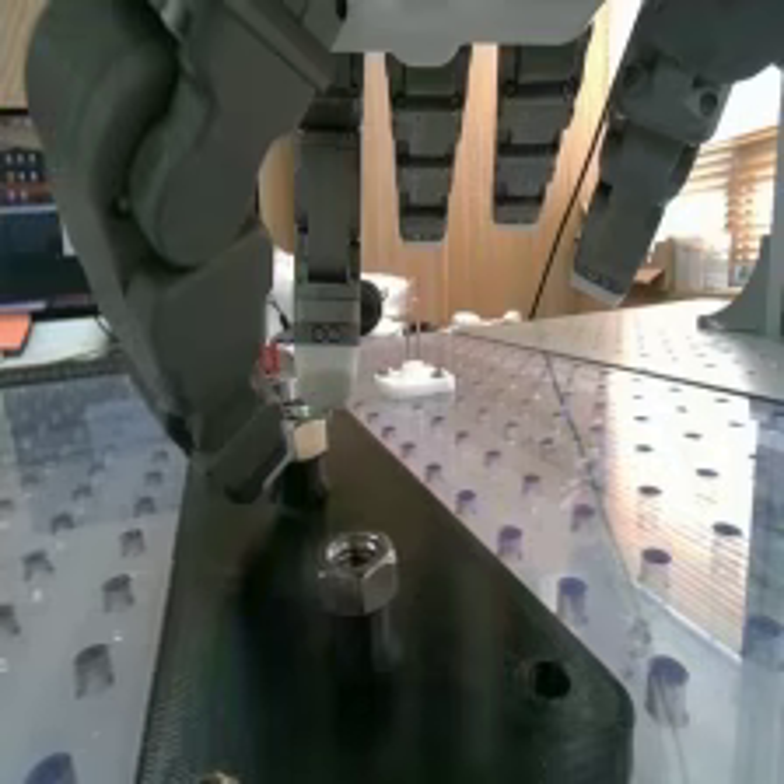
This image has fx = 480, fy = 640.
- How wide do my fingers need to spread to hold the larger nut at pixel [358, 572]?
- 0.5 inches
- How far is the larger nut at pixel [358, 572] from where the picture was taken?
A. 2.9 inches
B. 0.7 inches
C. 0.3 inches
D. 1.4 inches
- A.
